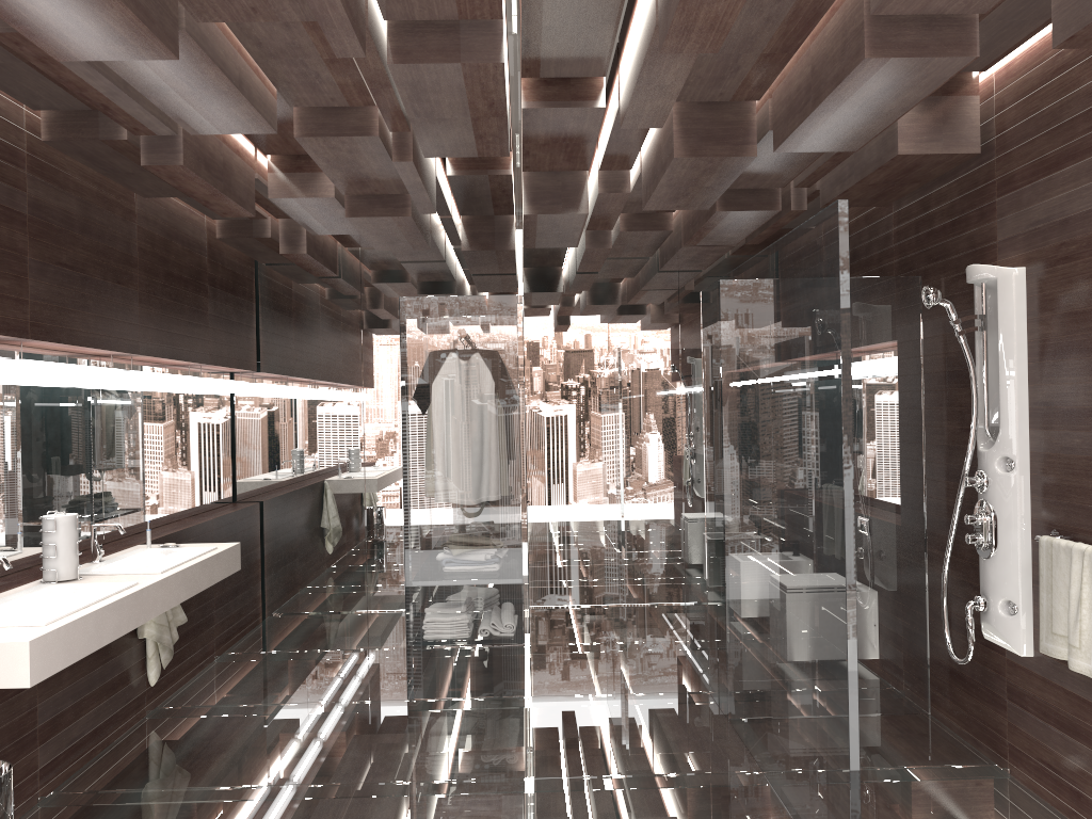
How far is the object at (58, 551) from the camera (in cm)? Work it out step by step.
Edges: (59, 512), (60, 582)
Actual span: about 26.7 cm
Apparent span = sqrt((60 - 59)^2 + (582 - 512)^2) = 70 px
Focal length: about 950 px
Distance from the camera = focal length * actual span / apparent span = 950 * 26.7 / 70 = 362.4 cm
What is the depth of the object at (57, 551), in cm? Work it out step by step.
Edges: (60, 511), (61, 581)
Actual span: about 26.5 cm
Apparent span = sqrt((61 - 60)^2 + (581 - 511)^2) = 70 px
Distance from the camera = focal length * actual span / apparent span = 950 * 26.5 / 70 = 359.6 cm
